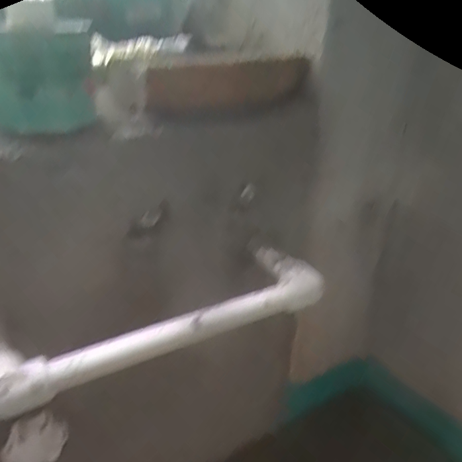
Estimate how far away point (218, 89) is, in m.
0.506
